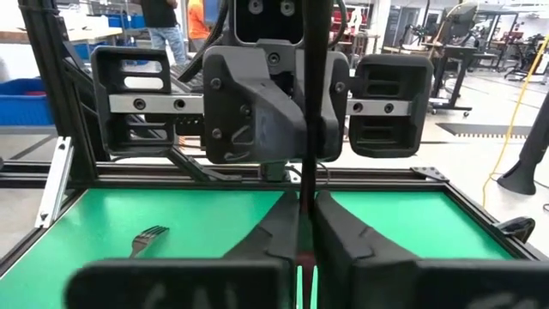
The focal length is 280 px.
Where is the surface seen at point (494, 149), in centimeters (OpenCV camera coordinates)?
(235.4, -7.4, 300.4)

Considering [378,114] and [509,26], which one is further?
[509,26]

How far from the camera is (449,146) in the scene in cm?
304.3

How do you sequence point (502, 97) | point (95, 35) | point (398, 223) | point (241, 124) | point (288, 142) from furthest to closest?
point (502, 97) > point (95, 35) > point (398, 223) > point (241, 124) > point (288, 142)

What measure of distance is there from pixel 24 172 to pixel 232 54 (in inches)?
24.98

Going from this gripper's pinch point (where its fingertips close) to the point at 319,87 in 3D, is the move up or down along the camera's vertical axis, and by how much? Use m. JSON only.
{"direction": "up", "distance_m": 0.039}

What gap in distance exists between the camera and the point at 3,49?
2265 mm

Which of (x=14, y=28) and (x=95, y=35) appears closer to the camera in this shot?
(x=14, y=28)

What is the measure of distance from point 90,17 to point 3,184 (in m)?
2.552

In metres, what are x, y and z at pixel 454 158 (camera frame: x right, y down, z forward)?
(1.762, 0.018, 2.771)

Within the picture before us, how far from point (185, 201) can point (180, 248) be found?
120 mm

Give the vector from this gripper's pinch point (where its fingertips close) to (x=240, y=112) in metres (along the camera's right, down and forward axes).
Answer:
(-0.030, -0.041, 0.034)

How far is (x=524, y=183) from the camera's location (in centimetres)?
223.7

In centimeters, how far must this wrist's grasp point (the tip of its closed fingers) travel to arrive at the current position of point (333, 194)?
46.7

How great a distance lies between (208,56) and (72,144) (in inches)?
18.51

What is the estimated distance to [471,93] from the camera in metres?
4.562

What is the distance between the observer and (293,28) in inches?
6.70

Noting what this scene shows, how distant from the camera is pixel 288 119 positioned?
3.62 inches

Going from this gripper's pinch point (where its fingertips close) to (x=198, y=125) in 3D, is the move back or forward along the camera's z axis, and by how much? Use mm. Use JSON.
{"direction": "forward", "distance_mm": 51}

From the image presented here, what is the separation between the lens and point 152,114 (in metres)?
0.153

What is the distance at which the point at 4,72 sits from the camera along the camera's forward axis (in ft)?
7.651

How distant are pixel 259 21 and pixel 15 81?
272.0 cm

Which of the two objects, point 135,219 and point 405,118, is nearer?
point 405,118

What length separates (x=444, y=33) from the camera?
3.766 meters

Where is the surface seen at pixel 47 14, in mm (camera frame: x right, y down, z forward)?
(-330, -203, 394)

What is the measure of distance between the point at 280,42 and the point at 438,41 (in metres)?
4.545

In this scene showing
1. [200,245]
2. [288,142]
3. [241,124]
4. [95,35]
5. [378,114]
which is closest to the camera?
[288,142]
